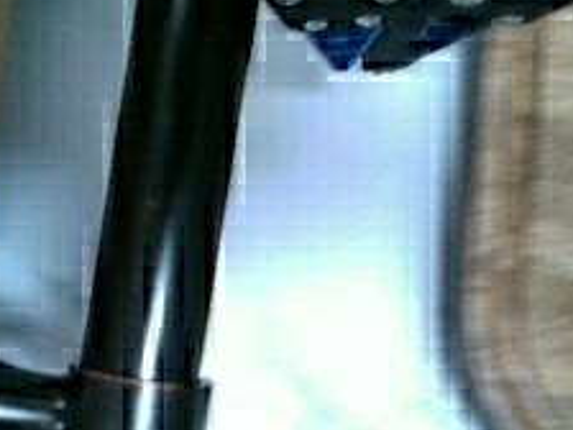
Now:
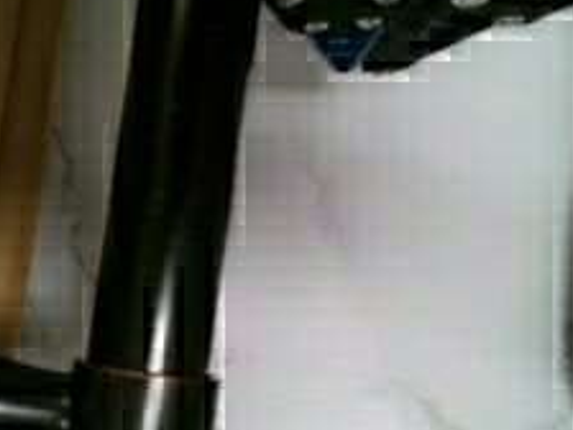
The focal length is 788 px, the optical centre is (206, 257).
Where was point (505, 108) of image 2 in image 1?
[380, 99]
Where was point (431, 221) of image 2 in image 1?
[309, 209]
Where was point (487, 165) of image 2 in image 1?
[363, 154]
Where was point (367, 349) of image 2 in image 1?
[248, 333]
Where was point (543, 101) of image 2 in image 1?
[417, 91]
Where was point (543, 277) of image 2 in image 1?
[417, 262]
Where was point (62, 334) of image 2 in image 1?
out of view
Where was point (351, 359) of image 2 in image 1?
[233, 343]
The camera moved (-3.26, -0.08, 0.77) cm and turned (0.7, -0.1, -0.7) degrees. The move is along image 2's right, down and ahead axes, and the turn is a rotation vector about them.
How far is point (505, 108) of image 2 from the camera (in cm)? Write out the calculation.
In image 1: (380, 99)
Lens distortion: small
With the camera's turn undone = (380, 99) rotated by (-0.7, 0.1, 0.7) degrees = (383, 111)
Shift in x = 383 - 505 = -122 px
Pixels from centre = 383 - 206 = 177 px
Depth = (focal length * move right - pixels from centre * move ahead) / shift = (788 * (-3.26) - 177 * 0.77) / (-122) = (-2568.88 - 136.29) / (-122) = -2705.17 / (-122) = 22.2 cm
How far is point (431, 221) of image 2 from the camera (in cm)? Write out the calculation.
In image 1: (309, 209)
Lens distortion: small
With the camera's turn undone = (309, 209) rotated by (-0.7, 0.1, 0.7) degrees = (311, 220)
Shift in x = 311 - 431 = -120 px
Pixels from centre = 311 - 206 = 105 px
Depth = (focal length * move right - pixels from centre * move ahead) / shift = (788 * (-3.26) - 105 * 0.77) / (-120) = (-2568.88 - 80.85) / (-120) = -2649.73 / (-120) = 22.1 cm
